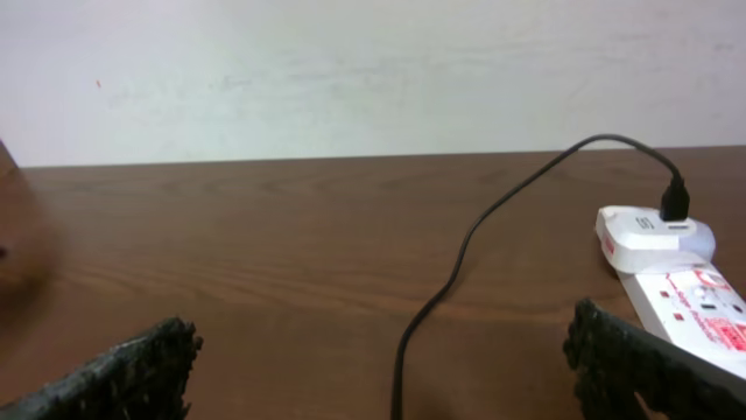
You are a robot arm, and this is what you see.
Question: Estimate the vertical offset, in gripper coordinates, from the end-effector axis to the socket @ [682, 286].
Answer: down: 9.9 cm

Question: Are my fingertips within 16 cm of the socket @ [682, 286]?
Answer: no

